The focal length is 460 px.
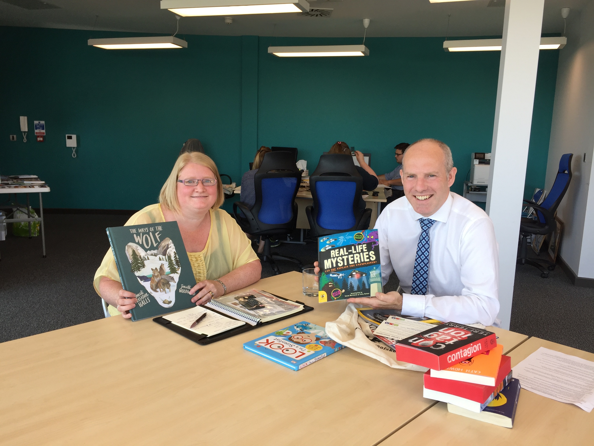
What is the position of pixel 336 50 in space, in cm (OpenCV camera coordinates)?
(55, -240, 636)

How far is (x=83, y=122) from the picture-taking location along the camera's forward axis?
8.18 m

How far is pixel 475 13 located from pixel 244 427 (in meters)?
6.35

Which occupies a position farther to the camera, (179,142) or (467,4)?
(179,142)

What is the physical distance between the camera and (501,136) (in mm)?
2963

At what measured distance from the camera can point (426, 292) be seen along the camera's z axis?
6.43 ft

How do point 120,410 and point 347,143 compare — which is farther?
point 347,143

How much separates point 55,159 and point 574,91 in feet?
26.9

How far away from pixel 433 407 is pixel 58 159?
8.57 metres

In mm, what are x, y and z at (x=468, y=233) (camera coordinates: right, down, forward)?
(689, 42, 1829)

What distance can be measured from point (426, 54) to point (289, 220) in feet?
14.4

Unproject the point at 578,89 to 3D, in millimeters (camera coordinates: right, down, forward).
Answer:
(3396, -1616, 5500)

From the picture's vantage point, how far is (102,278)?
178cm

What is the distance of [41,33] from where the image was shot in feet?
25.8

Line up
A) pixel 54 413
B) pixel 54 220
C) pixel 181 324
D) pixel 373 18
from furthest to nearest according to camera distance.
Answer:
pixel 54 220 → pixel 373 18 → pixel 181 324 → pixel 54 413

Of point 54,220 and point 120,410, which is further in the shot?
point 54,220

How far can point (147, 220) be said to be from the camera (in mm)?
1971

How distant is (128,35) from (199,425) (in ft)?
27.5

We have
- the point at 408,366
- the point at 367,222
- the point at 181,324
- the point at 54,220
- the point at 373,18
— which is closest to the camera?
the point at 408,366

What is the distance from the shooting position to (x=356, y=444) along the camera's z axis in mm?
976

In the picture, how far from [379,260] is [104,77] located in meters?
7.94

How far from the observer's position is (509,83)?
2.90 metres

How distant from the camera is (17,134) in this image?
8008mm
